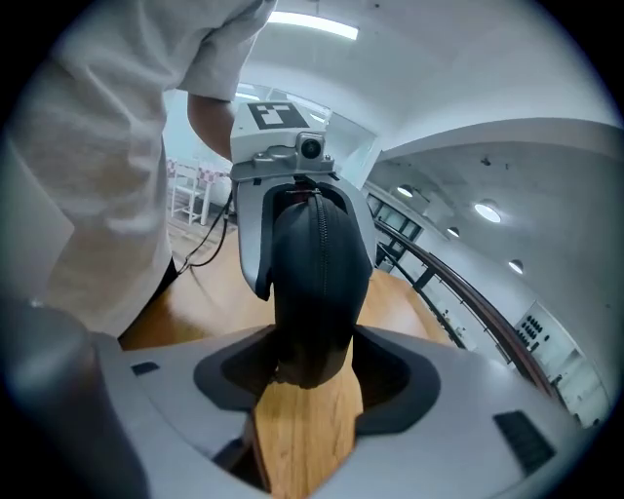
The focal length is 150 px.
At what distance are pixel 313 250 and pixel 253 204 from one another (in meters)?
0.06

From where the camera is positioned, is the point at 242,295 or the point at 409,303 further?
the point at 409,303

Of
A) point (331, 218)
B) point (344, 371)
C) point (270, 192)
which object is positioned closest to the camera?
point (331, 218)

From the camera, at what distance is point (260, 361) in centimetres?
7.6

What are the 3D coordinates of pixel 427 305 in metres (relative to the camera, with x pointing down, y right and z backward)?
(0.311, 0.660, -0.707)

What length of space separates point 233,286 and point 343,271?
1.025 feet

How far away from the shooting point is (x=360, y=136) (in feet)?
7.64

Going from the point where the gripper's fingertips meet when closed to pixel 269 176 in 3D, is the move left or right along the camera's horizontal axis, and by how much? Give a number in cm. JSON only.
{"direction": "left", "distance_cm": 3.1}

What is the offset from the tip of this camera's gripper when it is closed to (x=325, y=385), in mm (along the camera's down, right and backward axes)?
(181, 26, -100)

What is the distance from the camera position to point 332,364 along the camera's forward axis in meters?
0.10

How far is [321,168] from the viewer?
13.2cm

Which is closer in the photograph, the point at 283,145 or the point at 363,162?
the point at 283,145

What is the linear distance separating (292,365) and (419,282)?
3.650 ft

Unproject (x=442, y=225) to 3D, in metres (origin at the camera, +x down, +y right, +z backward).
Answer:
(-0.942, 4.541, -4.222)

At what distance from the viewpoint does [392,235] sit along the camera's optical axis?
4.468ft

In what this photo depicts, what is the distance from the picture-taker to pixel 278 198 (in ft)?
0.38

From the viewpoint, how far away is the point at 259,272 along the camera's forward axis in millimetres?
80

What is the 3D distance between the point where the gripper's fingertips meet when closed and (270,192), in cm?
10.4

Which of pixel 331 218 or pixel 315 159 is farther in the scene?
pixel 315 159

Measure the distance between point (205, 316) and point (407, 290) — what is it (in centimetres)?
88.2

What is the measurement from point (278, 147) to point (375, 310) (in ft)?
1.68

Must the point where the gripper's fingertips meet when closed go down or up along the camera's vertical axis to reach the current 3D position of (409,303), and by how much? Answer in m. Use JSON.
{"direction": "down", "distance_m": 0.190}

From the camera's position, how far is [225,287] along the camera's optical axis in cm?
29.8

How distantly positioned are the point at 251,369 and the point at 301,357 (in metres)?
0.04

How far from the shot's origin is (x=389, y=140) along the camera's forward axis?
2.06 metres

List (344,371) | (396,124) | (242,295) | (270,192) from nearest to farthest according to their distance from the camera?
1. (270,192)
2. (344,371)
3. (242,295)
4. (396,124)

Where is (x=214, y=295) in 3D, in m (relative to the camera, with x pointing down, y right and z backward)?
(0.091, -0.209, -0.267)
